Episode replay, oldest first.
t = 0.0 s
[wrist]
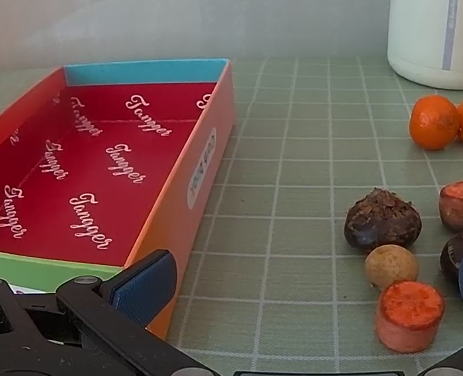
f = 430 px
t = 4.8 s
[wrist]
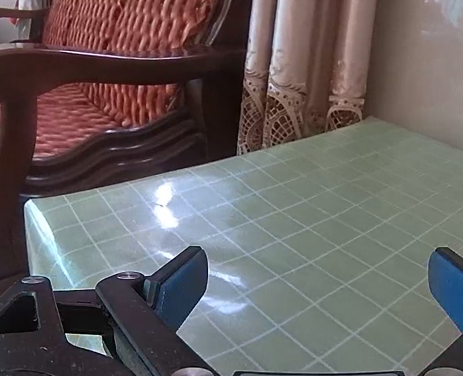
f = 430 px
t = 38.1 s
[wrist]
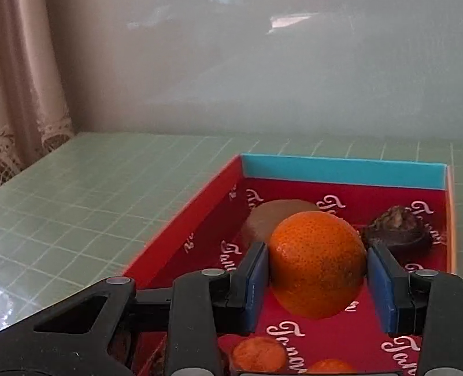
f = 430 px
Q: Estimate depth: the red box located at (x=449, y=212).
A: About 22.9 cm.
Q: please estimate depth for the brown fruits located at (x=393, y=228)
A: It's about 27.2 cm away.
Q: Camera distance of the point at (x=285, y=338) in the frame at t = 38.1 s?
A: I'd estimate 24.1 cm.
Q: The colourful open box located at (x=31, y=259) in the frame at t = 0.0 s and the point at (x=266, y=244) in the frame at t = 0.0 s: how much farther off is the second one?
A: The point at (x=266, y=244) in the frame at t = 0.0 s is farther by 8.0 cm.
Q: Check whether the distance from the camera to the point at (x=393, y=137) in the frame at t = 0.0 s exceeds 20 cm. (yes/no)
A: Yes
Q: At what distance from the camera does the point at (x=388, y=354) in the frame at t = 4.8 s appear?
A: Close to 24.1 cm.
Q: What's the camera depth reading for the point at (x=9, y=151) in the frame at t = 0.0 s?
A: It's 30.6 cm away.
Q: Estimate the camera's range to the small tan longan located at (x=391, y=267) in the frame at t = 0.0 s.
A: Maybe 19.1 cm.
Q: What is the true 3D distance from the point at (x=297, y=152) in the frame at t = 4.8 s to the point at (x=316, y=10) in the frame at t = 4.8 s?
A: Looks like 26.8 cm.
